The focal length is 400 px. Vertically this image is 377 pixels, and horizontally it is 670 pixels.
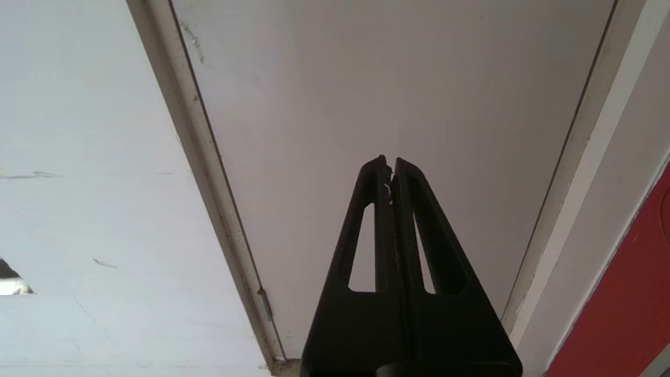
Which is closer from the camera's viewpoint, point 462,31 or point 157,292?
point 462,31

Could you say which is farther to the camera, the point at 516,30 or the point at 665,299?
the point at 665,299

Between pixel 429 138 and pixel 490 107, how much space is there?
9.1cm

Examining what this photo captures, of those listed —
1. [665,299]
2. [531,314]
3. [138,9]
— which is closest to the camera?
[138,9]

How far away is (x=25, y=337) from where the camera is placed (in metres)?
0.945

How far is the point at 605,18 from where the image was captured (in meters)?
0.442

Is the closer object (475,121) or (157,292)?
(475,121)

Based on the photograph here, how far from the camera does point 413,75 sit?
1.635 feet

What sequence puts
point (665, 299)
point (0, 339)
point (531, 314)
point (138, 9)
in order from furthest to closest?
1. point (0, 339)
2. point (531, 314)
3. point (665, 299)
4. point (138, 9)

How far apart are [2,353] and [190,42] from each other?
995 mm

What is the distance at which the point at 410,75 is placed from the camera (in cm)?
49.9

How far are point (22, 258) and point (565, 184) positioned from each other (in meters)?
0.940

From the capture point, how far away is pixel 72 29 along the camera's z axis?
0.457m

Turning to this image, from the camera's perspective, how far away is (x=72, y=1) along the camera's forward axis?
1.438 feet

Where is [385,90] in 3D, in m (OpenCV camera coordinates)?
(0.066, -0.127, 0.514)

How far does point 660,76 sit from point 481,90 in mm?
201

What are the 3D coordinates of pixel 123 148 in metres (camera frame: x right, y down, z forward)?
(-0.290, -0.055, 0.564)

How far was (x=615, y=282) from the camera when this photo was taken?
2.073ft

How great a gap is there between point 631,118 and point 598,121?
0.042m

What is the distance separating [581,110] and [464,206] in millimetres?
217

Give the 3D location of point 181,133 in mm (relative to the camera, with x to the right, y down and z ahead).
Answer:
(-206, -75, 547)

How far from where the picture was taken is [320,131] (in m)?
0.561

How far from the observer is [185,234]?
2.214ft
